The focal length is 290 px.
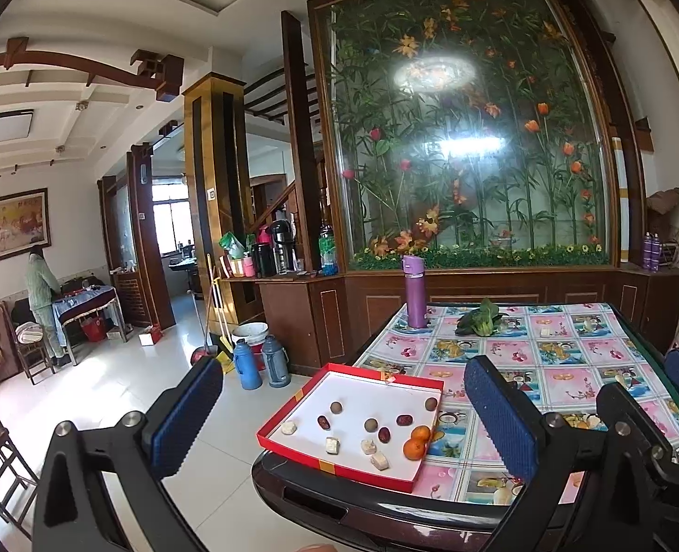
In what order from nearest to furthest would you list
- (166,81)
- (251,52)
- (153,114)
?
(166,81)
(251,52)
(153,114)

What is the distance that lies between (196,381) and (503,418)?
0.104 m

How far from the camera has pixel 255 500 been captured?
95.0 centimetres

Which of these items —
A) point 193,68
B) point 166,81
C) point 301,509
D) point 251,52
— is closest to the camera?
point 301,509

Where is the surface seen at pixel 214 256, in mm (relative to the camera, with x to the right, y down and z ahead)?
(-1050, -165, 2251)

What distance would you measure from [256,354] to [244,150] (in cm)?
177.1

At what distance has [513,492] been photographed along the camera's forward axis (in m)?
0.247

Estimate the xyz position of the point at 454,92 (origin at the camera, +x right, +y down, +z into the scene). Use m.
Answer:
(0.690, -1.112, 1.375)

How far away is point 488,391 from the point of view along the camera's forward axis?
8.7 centimetres

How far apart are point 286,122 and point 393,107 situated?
3.722m

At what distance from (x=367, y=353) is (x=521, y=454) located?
0.676m

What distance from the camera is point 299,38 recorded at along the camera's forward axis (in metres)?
1.720

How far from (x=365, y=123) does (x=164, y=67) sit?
5.775 feet

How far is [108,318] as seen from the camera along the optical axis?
3127 mm

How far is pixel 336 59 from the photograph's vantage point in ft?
5.220

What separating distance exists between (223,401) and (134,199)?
2.914m

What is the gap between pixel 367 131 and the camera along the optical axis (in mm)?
1657

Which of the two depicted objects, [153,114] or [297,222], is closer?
[297,222]

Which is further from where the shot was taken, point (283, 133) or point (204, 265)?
point (283, 133)

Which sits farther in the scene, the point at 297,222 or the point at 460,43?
the point at 297,222

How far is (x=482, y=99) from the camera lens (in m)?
1.320

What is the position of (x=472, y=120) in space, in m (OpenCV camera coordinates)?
(0.784, -0.920, 1.387)

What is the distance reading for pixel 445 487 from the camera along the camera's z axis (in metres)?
0.296
